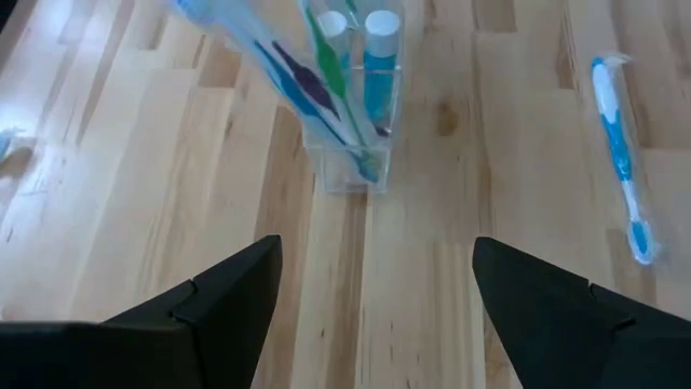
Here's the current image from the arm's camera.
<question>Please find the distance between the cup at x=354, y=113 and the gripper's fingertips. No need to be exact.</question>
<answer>6 inches</answer>
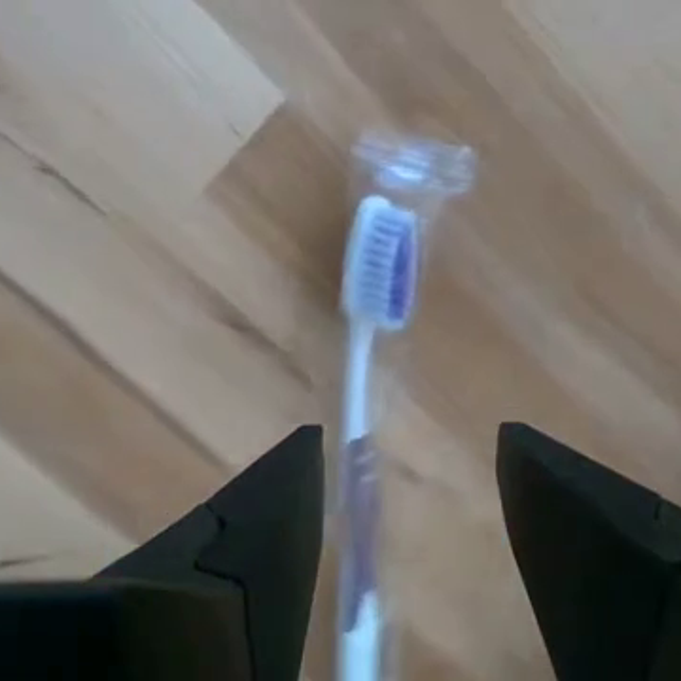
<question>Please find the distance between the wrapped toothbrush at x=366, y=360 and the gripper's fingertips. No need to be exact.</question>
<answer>3 inches</answer>
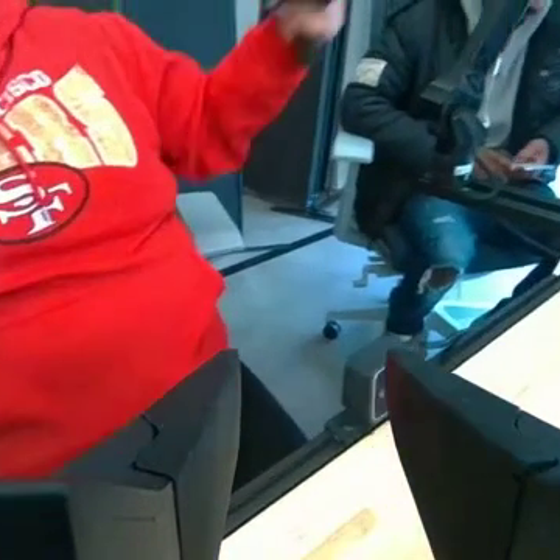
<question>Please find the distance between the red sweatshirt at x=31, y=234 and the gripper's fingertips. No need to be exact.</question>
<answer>14 inches</answer>
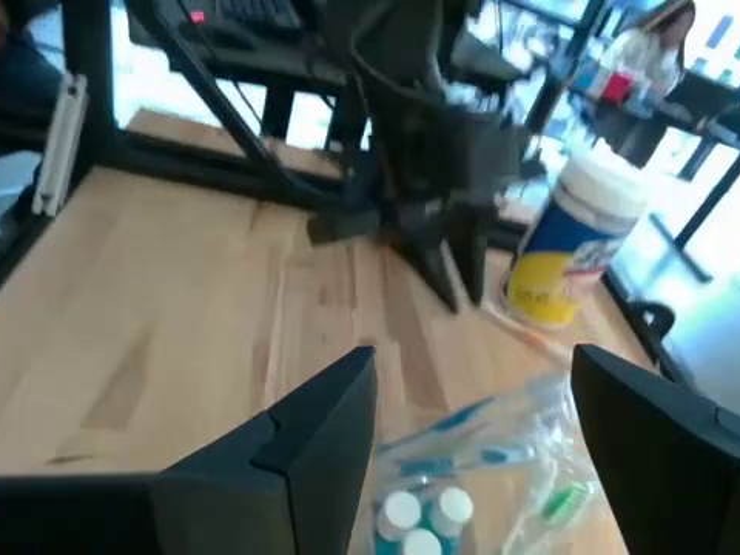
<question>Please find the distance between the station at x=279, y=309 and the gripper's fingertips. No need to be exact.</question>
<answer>17 inches</answer>
